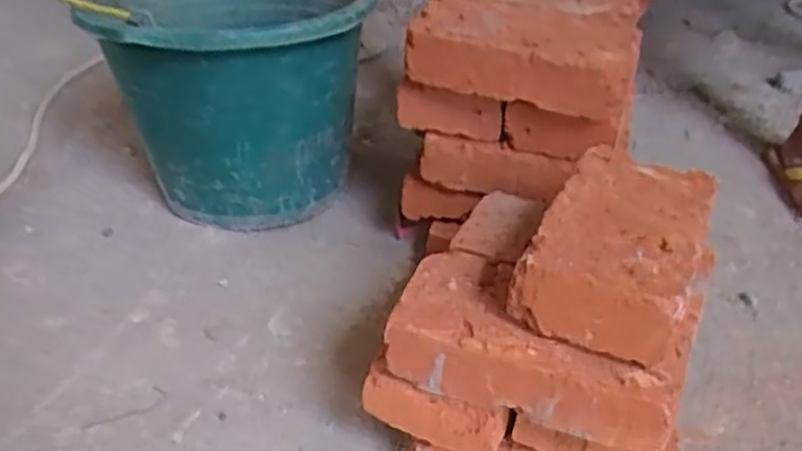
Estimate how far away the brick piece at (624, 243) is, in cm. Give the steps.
Edge pixels: (655, 166), (596, 353)
Actual size: about 13.8 cm
Size in the image = sqrt((655 - 596)^2 + (353 - 166)^2) = 196 px
Focal length: about 740 px
Distance from the camera = focal length * actual size / size in the image = 740 * 13.8 / 196 = 52.1 cm
